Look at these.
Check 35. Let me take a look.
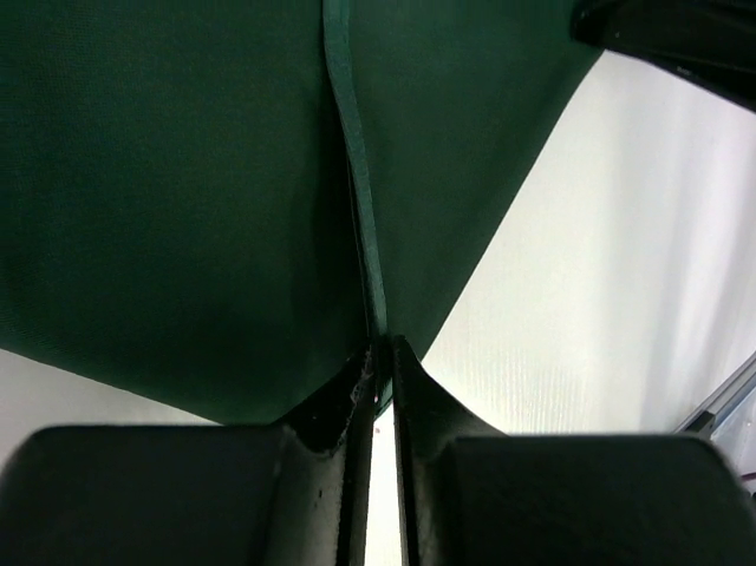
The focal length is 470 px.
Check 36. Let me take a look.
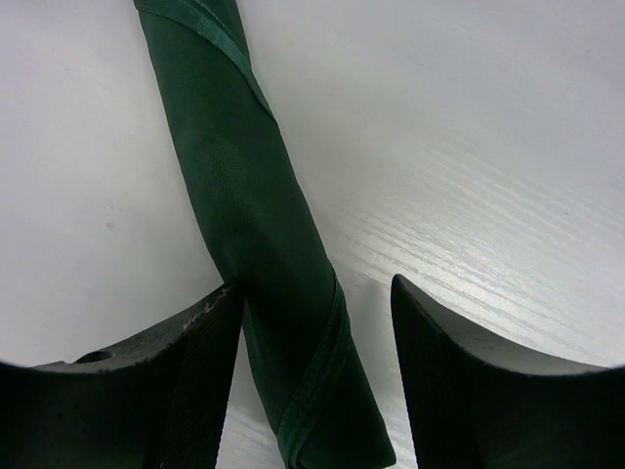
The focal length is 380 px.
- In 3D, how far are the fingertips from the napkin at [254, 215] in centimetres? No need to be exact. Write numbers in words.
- four centimetres
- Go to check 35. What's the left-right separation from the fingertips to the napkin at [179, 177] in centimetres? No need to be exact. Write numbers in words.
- five centimetres left
